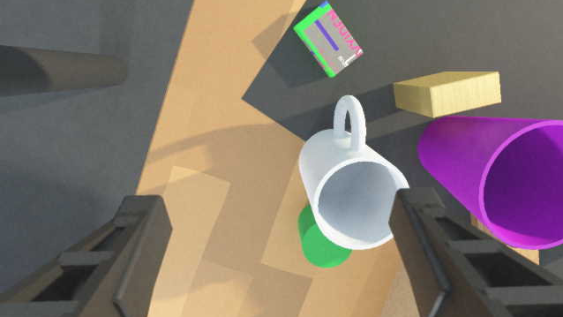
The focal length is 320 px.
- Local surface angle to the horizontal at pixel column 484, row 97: 0°
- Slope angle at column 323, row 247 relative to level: 0°
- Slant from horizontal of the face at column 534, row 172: 83°
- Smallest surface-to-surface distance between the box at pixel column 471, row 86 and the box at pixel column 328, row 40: 4.4 cm
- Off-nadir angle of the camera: 16°
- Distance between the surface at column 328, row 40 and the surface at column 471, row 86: 11.8 cm
